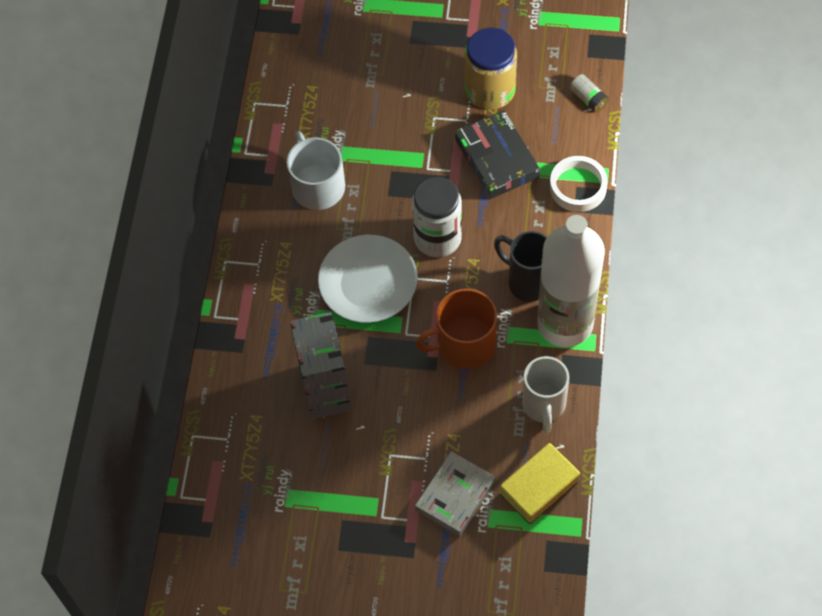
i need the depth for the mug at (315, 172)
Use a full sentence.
The z-distance from the camera to the mug at (315, 172) is 2.83 m.

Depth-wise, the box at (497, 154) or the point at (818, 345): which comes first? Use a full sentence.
Comparing how far the box at (497, 154) and the point at (818, 345) are from the camera, the nearer is the box at (497, 154).

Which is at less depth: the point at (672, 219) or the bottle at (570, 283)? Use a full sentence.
Weighing the point at (672, 219) against the bottle at (570, 283) for camera distance, the nearer is the bottle at (570, 283).

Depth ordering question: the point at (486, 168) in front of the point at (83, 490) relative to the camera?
no

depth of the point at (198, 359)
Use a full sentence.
The z-distance from the camera to the point at (198, 359) is 2.68 m.

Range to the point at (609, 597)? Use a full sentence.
The point at (609, 597) has a depth from the camera of 3.22 m.

